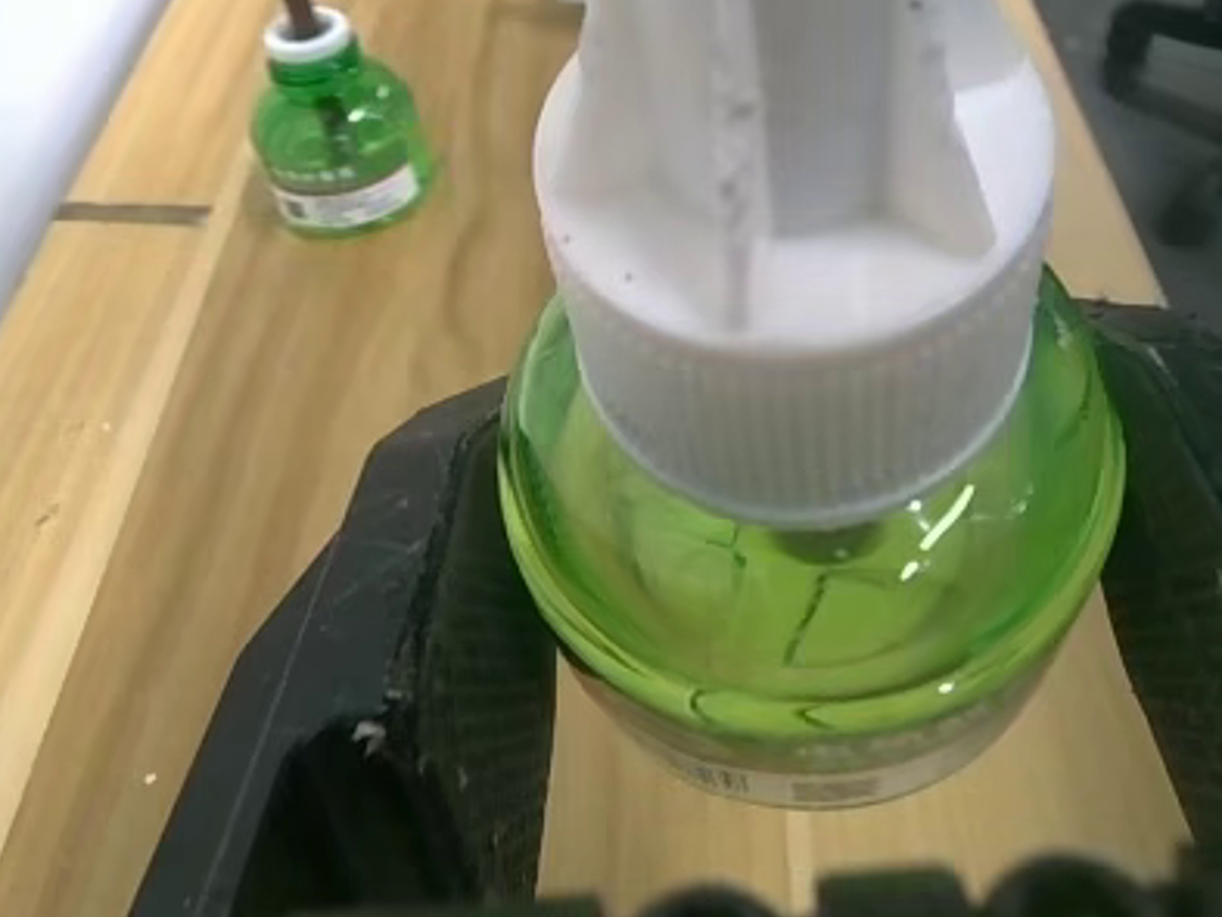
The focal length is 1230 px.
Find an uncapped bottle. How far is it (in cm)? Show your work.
Location: (337, 132)
Endpoints: (255, 103), (381, 61)
Size in pixels = √((381 - 255)² + (103 - 61)²) = 133 px
Real size ≈ 3.6 cm
Distance from the camera = focal length · real size / size in pixels = 1230 · 3.6 / 133 = 33.3 cm
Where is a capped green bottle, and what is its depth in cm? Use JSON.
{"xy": [800, 324], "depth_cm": 6.1}
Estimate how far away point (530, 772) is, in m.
0.077
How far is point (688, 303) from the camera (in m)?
0.062
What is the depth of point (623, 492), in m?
0.074
